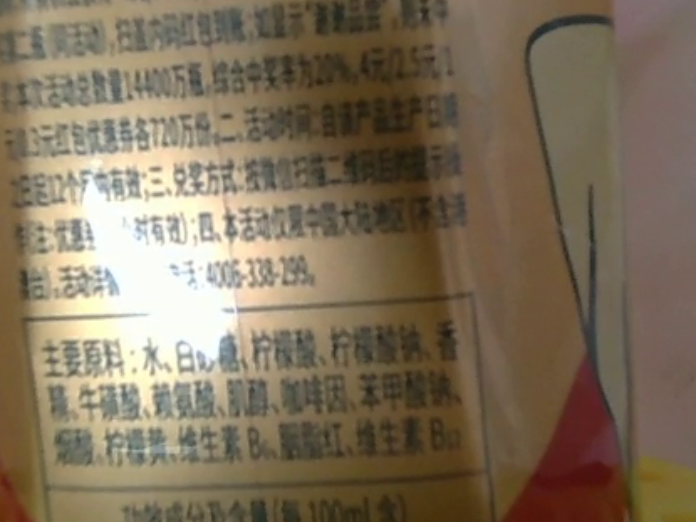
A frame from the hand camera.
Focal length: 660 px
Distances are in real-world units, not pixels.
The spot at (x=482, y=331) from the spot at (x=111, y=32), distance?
about 4.2 centimetres
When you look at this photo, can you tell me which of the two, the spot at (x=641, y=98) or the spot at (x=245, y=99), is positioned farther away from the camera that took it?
the spot at (x=641, y=98)
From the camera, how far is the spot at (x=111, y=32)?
about 5.7 centimetres
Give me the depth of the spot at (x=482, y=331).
about 5.9 centimetres
